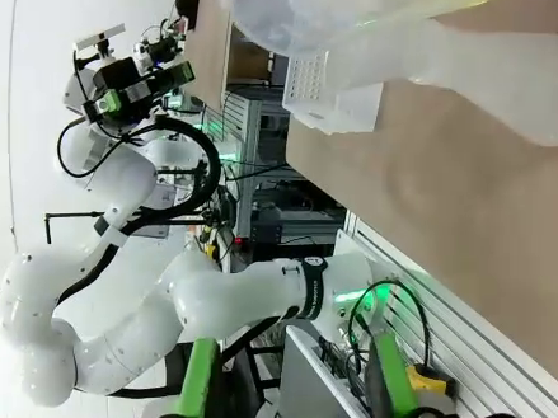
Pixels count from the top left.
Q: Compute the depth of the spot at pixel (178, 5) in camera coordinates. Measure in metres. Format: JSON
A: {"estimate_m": 2.18}
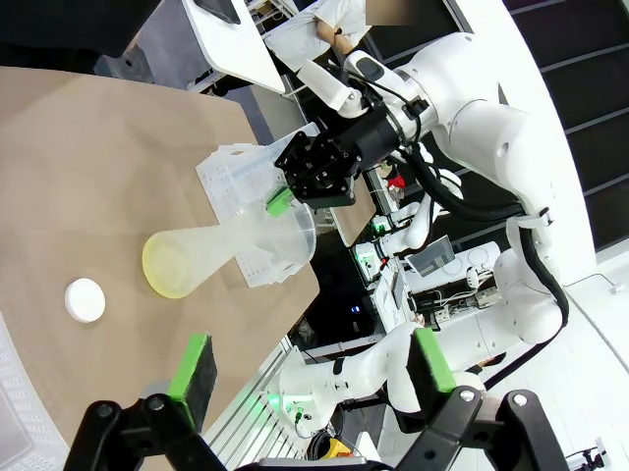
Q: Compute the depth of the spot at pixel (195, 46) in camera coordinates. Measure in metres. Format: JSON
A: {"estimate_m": 2.62}
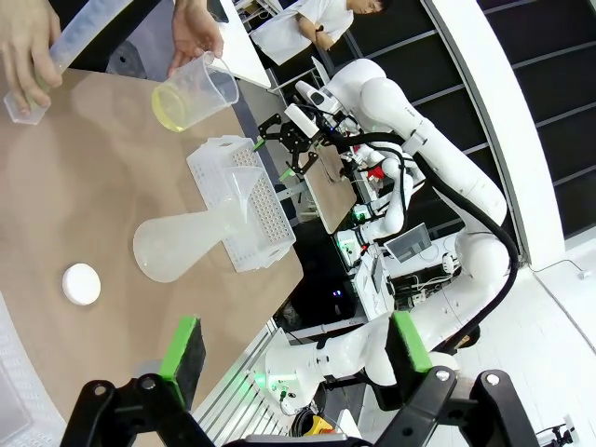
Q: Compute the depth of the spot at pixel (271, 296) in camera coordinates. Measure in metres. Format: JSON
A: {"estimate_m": 0.80}
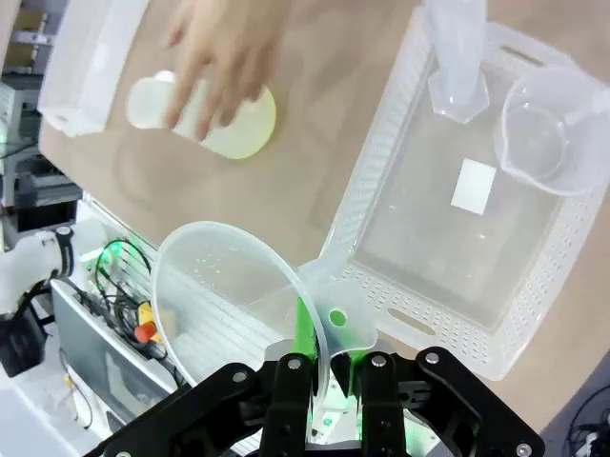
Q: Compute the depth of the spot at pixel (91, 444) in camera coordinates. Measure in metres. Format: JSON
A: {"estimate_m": 0.80}
